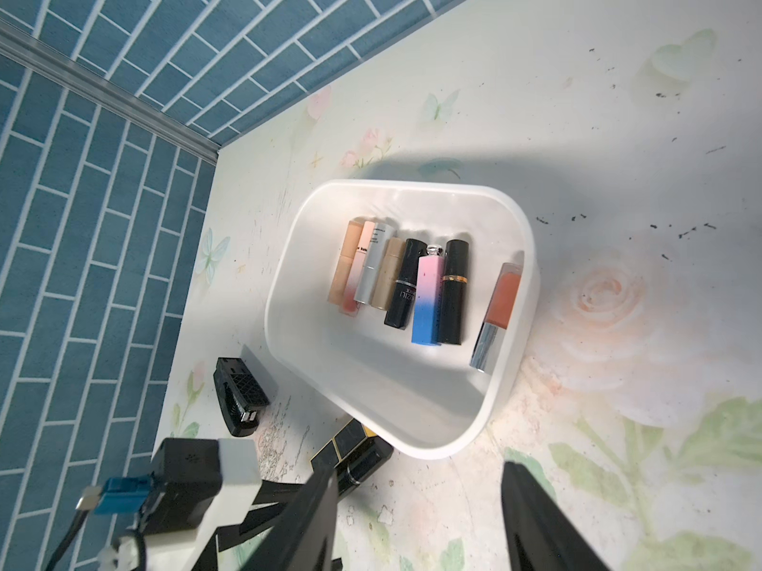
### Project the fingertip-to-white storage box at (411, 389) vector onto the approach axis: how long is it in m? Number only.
0.158

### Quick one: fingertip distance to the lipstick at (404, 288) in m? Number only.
0.202

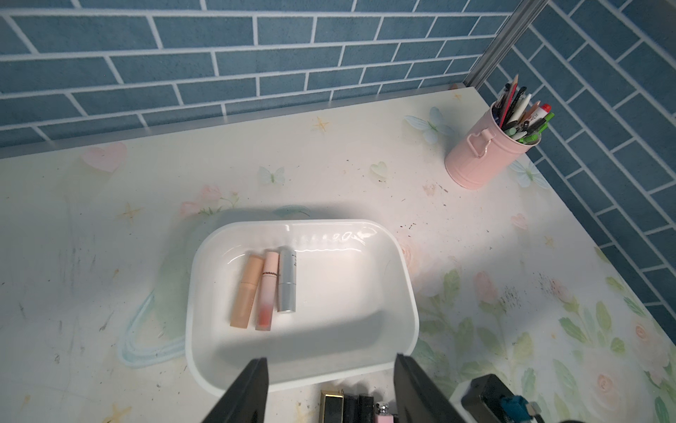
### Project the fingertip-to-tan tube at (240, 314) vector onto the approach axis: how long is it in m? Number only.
0.145

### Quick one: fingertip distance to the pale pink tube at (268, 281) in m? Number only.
0.222

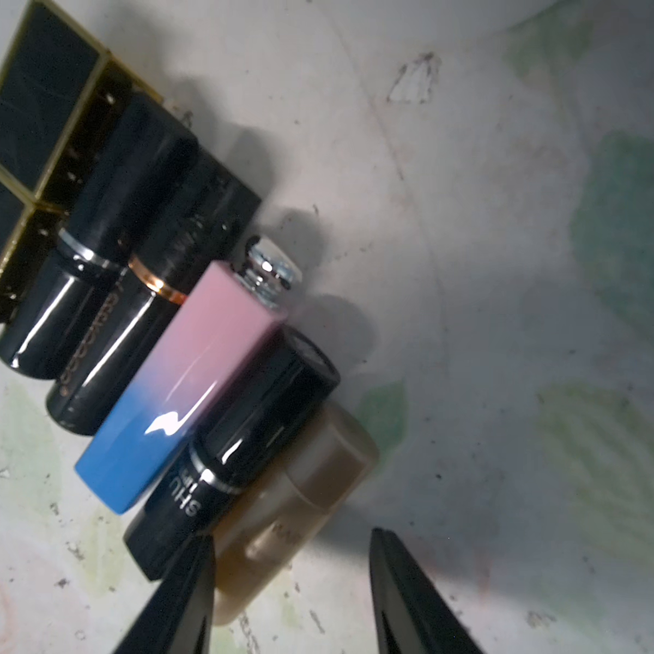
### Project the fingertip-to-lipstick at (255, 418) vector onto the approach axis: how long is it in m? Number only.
0.010

